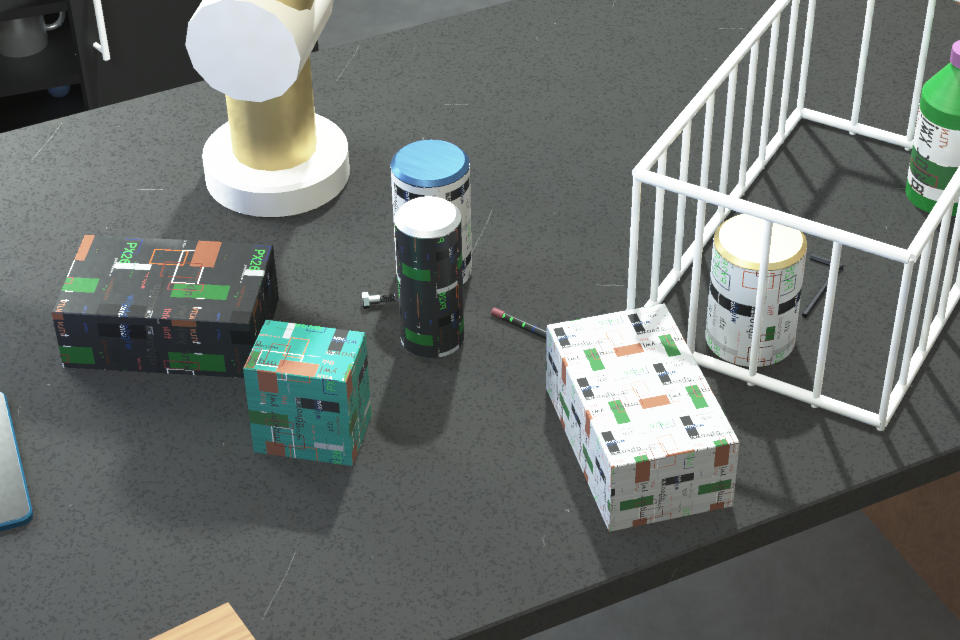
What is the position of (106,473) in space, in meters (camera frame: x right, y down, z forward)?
(-0.290, 0.119, 1.443)

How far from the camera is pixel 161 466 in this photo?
4.751 ft

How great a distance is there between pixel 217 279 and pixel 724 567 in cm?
108.3

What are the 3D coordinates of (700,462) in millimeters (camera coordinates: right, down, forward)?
(162, 105, 1365)

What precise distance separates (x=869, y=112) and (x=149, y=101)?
0.707 metres

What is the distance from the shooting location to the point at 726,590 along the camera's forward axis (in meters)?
2.372

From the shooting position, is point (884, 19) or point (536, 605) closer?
point (536, 605)

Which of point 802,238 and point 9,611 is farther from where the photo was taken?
point 802,238

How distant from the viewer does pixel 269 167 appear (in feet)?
5.526

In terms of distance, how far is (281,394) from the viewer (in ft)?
4.626

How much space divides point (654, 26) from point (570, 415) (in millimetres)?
631

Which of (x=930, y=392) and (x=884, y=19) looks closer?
(x=930, y=392)

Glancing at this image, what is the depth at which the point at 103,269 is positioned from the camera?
1.540 metres

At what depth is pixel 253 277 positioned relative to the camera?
1529mm

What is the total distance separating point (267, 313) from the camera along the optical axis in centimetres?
155.6

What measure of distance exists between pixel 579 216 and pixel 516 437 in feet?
0.966

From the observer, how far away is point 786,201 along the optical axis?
1.700 m
